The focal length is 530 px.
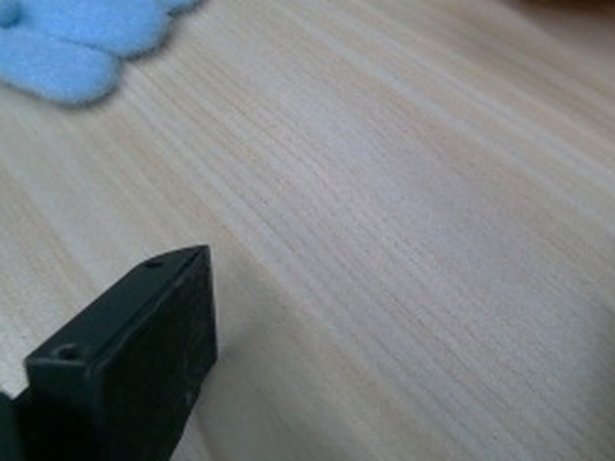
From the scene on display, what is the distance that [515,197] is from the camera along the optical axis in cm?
11.6

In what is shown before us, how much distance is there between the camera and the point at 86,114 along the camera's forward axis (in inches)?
5.58

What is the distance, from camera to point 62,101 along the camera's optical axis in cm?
14.4

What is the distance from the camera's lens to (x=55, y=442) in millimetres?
61

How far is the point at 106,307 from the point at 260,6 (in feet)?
0.372

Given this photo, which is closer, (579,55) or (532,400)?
(532,400)

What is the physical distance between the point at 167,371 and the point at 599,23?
0.143m

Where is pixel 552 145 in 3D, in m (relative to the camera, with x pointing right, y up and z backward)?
(0.059, 0.020, -0.122)

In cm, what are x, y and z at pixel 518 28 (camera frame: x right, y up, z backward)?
(5.9, 5.6, -14.2)

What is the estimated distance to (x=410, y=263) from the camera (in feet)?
0.365

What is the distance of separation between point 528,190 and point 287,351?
64mm

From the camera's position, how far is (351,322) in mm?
106

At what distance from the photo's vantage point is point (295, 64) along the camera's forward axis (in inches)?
5.62

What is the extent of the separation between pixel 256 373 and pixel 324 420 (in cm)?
1.6

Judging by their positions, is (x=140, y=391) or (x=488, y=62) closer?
(x=140, y=391)

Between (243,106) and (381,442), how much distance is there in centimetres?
8.6

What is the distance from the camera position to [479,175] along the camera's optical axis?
120mm

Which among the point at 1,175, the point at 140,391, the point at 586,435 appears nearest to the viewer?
the point at 140,391

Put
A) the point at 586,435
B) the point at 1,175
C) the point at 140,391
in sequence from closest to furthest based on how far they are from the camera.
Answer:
1. the point at 140,391
2. the point at 586,435
3. the point at 1,175

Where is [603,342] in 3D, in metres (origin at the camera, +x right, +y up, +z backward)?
(0.058, -0.022, -0.098)

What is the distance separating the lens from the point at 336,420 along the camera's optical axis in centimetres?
9.7

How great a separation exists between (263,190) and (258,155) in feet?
0.033

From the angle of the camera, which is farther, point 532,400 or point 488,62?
point 488,62
